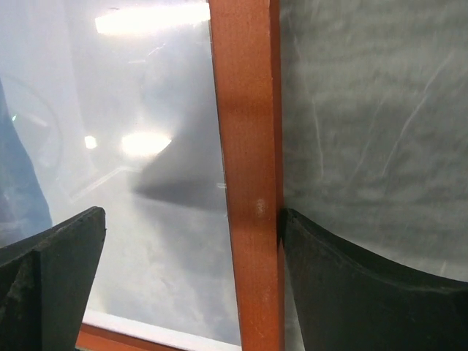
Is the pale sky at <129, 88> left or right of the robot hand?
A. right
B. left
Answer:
B
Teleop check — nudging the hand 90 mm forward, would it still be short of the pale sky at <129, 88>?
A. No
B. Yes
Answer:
A
